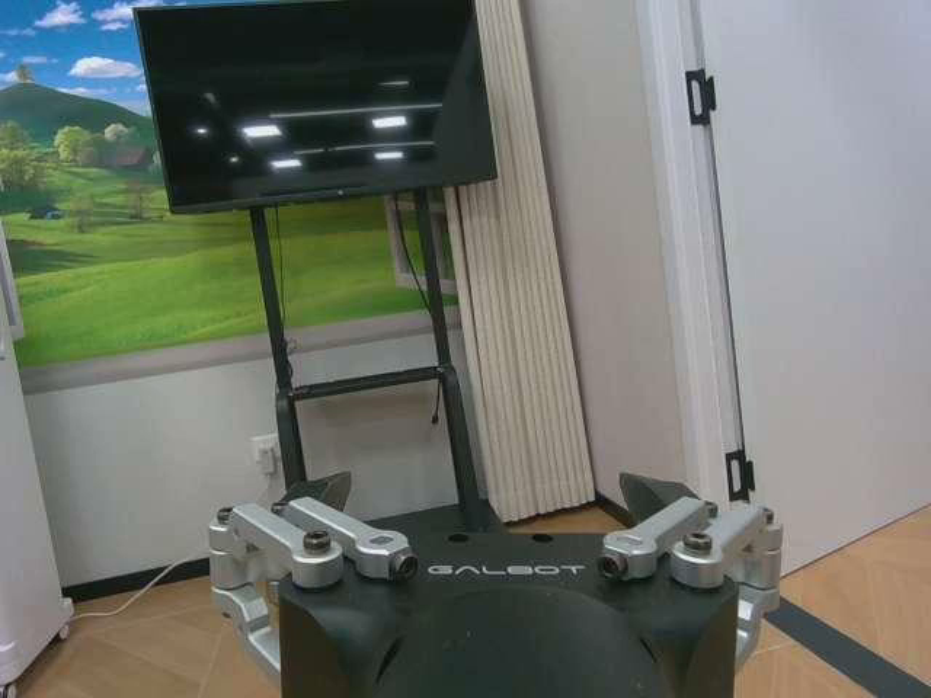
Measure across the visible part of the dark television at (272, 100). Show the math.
Physical size ≈ 95.7 cm
Edges: (153, 113), (484, 77)
Size in the image = sqrt((484 - 153)^2 + (113 - 77)^2) = 333 px
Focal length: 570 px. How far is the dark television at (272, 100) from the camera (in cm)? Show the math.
Depth = focal length * physical size / size in the image = 570 * 95.7 / 333 = 163.8 cm
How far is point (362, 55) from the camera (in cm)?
166.2
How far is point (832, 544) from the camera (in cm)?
151.8
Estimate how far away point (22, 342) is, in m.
1.746
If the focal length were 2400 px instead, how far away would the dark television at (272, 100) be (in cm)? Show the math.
Depth = focal length * physical size / size in the image = 2400 * 95.7 / 333 = 689.7 cm
